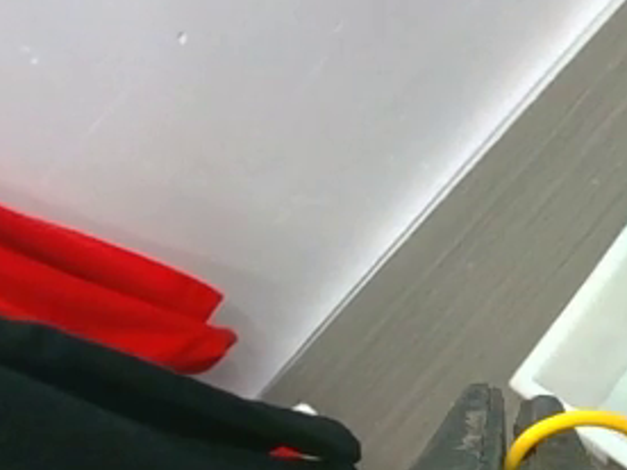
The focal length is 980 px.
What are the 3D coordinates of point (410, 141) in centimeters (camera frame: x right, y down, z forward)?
(7.7, -7.2, 76.5)

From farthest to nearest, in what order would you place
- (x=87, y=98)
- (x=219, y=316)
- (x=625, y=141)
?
(x=219, y=316) > (x=625, y=141) > (x=87, y=98)

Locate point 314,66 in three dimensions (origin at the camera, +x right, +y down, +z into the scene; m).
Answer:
(0.005, -0.116, 0.701)

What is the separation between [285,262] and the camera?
75.7cm

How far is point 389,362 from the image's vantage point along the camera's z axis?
72.1 centimetres

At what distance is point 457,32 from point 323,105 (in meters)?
0.121

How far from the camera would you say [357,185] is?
2.489 ft

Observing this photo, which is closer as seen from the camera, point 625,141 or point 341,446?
point 341,446

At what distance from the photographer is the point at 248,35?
0.669m

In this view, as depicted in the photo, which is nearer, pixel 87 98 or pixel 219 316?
pixel 87 98

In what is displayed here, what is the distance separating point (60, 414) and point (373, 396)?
0.348 m

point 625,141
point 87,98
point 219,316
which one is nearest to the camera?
point 87,98

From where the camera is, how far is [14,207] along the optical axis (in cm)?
64.3

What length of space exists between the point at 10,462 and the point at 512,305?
1.260ft

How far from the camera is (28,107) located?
0.624 m

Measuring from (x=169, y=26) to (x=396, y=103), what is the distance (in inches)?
7.21

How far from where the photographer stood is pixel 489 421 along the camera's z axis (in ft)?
0.402

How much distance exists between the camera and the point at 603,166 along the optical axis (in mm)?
695

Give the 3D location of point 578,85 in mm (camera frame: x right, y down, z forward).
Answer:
(208, -118, 755)

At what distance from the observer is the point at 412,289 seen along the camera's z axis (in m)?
0.746

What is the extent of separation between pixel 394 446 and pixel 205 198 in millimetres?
213

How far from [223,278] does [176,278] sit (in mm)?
62
